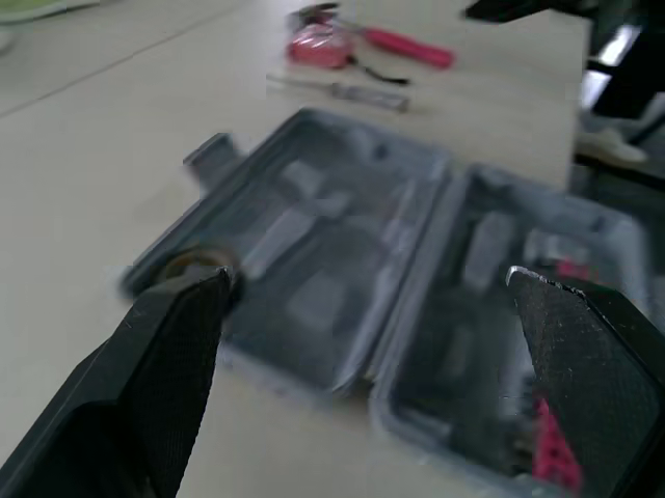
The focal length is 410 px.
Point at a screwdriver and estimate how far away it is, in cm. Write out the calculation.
Position in the image: (381, 99)
Edges: (267, 75), (409, 105)
Size in pixels = sqrt((409 - 267)^2 + (105 - 75)^2) = 145 px
Actual size ≈ 13.1 cm
Depth = focal length * actual size / size in pixels = 410 * 13.1 / 145 = 37.0 cm
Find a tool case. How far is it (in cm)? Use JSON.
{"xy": [375, 256], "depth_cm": 23.6}
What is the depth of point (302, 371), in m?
0.184
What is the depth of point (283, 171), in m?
0.274
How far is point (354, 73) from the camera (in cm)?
39.9
